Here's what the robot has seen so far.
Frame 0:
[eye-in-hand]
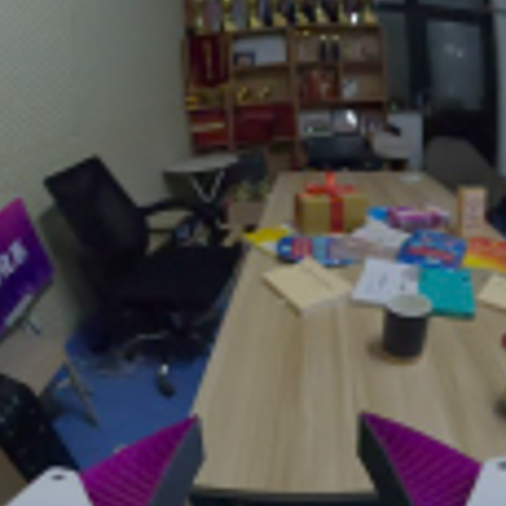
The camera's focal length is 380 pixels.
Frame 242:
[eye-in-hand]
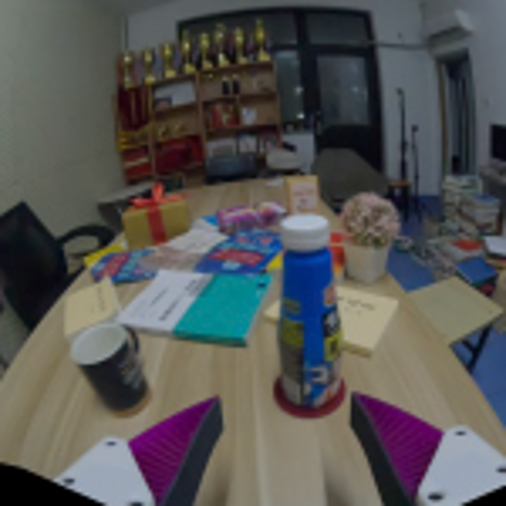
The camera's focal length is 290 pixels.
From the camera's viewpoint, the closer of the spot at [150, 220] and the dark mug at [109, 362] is the dark mug at [109, 362].
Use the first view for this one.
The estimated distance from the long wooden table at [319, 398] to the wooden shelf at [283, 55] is 3.30 m.
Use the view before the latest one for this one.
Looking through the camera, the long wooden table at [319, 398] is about 0.55 m away.
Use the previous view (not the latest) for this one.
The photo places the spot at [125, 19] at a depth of 2.14 m.
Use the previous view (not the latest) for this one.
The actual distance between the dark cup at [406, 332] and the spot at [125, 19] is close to 2.57 m.
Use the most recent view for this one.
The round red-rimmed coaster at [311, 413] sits 0.29 m from the camera.
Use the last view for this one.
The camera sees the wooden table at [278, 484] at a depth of 0.22 m.
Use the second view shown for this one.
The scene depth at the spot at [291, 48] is 2.74 m.
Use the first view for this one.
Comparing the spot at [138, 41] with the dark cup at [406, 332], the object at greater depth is the spot at [138, 41].
